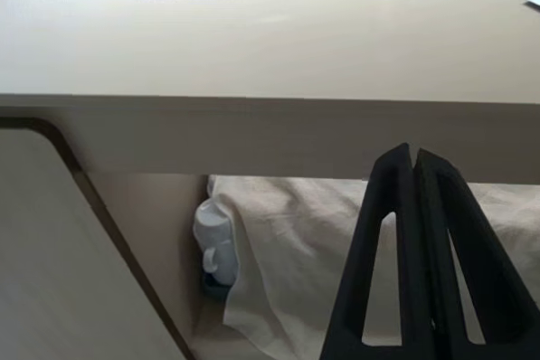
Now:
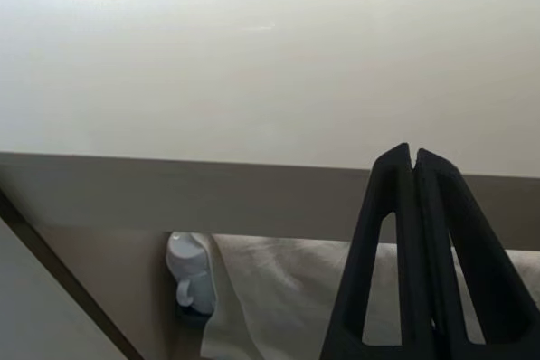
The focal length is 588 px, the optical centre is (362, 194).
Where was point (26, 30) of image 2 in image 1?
[86, 7]
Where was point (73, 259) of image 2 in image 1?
[117, 210]
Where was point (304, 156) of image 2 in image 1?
[321, 91]
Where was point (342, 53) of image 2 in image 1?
[351, 18]
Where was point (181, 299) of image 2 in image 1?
[206, 266]
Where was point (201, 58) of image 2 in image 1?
[233, 24]
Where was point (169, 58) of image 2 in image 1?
[207, 24]
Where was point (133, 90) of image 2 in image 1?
[177, 48]
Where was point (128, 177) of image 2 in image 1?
[174, 115]
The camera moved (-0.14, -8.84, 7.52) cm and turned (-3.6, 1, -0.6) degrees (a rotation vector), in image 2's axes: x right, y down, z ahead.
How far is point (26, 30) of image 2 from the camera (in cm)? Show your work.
Match in image 1: (86, 7)
Lens distortion: small
Without the rotation = (86, 7) rotated by (3.6, -1, 0.6) degrees = (69, -39)
Disparity in y = -39 - 30 = -69 px
Pixels from centre = -39 - 194 = -233 px
Depth = (focal length · move down - pixels from centre · move ahead) / disparity = (588 · (-8.84) - (-233) · 7.52) / (-69) = (-5197.92 - (-1752.16)) / (-69) = -3445.76 / (-69) = 49.9 cm
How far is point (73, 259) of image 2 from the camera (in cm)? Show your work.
Match in image 1: (117, 210)
Lens distortion: small
Without the rotation = (117, 210) rotated by (3.6, -1, 0.6) degrees = (105, 170)
Disparity in y = 170 - 259 = -89 px
Pixels from centre = 170 - 194 = -24 px
Depth = (focal length · move down - pixels from centre · move ahead) / disparity = (588 · (-8.84) - (-24) · 7.52) / (-89) = (-5197.92 - (-180.48)) / (-89) = -5017.44 / (-89) = 56.4 cm
